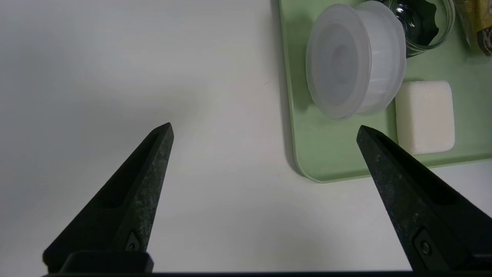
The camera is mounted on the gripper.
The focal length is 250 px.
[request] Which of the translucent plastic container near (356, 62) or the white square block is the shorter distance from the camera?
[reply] The nearer one is the translucent plastic container.
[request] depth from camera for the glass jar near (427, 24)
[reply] The glass jar near (427, 24) sits about 285 mm away.
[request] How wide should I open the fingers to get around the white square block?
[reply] The white square block: about 63 mm.
